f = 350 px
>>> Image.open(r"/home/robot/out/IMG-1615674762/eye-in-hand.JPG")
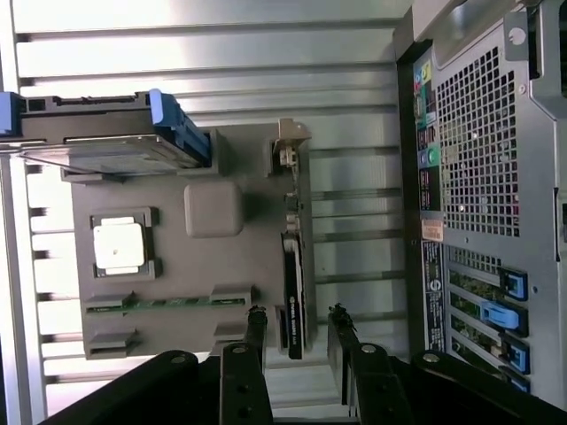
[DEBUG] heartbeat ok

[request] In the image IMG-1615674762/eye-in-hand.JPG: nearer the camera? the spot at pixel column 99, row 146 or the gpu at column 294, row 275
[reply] the spot at pixel column 99, row 146
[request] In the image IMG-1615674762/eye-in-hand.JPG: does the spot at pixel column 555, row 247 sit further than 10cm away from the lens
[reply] yes
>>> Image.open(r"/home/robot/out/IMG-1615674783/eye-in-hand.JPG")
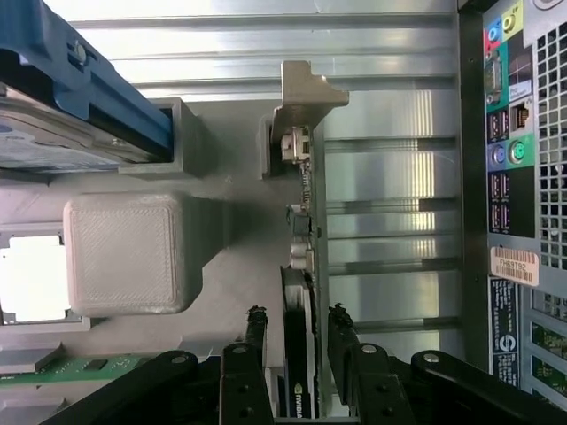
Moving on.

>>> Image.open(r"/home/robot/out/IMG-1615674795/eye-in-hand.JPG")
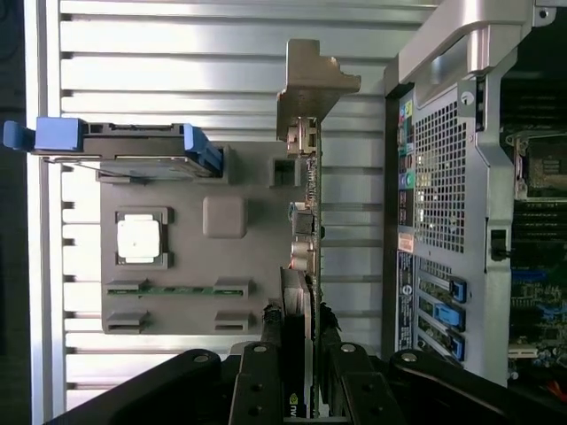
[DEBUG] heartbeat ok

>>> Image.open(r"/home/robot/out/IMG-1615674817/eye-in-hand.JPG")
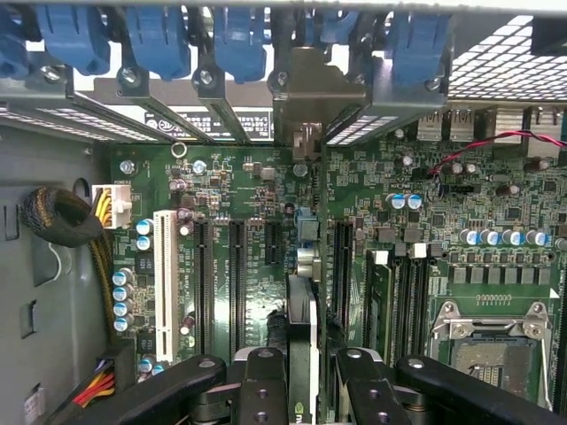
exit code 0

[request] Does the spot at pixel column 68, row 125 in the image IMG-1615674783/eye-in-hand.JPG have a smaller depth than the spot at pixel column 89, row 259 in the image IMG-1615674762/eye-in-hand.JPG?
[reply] yes
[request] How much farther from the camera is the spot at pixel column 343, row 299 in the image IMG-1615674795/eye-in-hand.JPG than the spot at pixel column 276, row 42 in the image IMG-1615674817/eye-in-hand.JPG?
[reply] 29.7cm
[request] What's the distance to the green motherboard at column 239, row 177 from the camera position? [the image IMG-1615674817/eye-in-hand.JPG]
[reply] 20.2cm
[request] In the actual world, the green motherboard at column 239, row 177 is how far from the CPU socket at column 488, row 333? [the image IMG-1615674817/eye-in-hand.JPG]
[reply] 17.9cm
